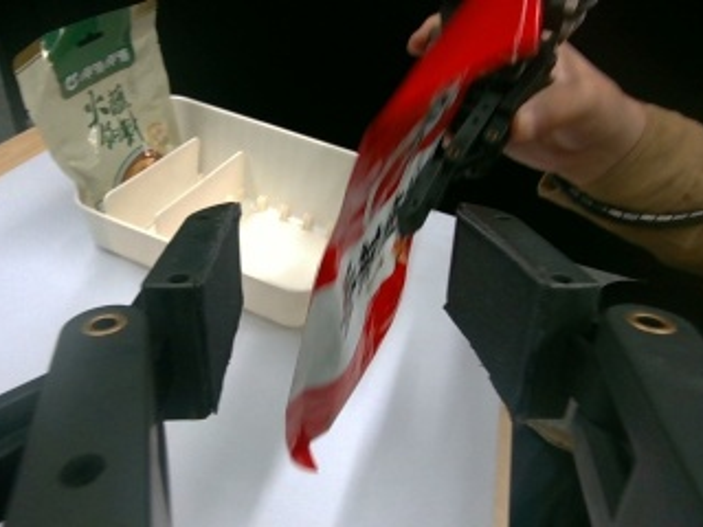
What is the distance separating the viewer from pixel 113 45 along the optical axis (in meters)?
0.351

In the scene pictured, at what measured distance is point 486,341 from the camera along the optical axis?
96 millimetres

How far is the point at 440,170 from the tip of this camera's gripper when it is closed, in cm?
15.8

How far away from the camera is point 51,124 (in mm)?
327

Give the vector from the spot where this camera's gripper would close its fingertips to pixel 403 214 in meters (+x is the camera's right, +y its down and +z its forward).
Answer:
(0.028, -0.020, 0.130)

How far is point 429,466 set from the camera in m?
0.315

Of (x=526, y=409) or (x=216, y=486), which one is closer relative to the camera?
(x=526, y=409)

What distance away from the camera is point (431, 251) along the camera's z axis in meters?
0.482

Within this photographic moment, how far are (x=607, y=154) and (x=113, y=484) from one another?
1.194 feet

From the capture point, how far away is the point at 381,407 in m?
0.341

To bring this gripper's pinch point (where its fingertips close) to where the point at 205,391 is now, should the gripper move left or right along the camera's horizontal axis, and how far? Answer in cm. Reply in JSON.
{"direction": "left", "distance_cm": 2.2}

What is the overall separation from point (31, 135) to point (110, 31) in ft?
0.952

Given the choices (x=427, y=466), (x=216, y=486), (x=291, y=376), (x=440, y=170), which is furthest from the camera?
(x=291, y=376)

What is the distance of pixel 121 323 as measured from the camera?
72mm

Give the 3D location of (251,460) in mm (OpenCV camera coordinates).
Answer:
(-63, 123, 294)

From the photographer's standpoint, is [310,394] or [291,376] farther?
[291,376]

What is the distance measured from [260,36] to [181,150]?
1.548 feet

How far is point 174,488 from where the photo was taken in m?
0.271

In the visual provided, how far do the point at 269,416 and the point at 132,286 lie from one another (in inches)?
6.30

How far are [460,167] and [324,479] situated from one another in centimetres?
20.3

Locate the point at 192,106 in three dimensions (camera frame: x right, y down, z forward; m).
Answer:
(-0.149, -0.147, 0.434)

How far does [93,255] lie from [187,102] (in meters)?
0.165

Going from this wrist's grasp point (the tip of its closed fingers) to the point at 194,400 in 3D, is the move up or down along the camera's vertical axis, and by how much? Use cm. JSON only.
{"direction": "down", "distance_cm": 2.9}

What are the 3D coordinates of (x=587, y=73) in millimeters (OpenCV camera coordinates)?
(138, -112, 289)

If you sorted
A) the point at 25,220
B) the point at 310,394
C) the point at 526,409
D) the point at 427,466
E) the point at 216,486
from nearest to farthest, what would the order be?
1. the point at 526,409
2. the point at 310,394
3. the point at 216,486
4. the point at 427,466
5. the point at 25,220

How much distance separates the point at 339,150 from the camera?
0.412 metres

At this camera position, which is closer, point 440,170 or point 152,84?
point 440,170
